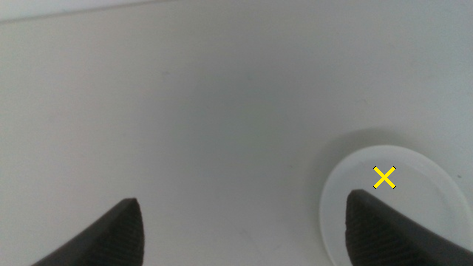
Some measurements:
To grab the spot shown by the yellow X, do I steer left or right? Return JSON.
{"result": "right"}
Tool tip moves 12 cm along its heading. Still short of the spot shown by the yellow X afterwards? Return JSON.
{"result": true}
